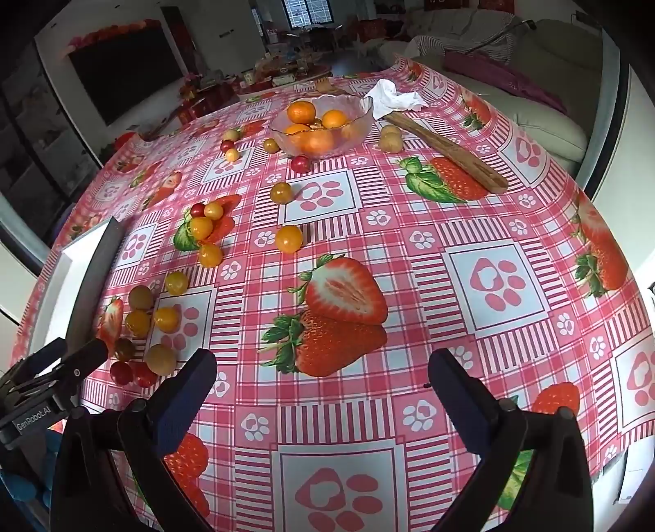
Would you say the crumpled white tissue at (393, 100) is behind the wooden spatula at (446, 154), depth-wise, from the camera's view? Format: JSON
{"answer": true}
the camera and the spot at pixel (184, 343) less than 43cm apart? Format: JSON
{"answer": true}
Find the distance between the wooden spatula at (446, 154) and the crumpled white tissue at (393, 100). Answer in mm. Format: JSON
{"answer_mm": 140}
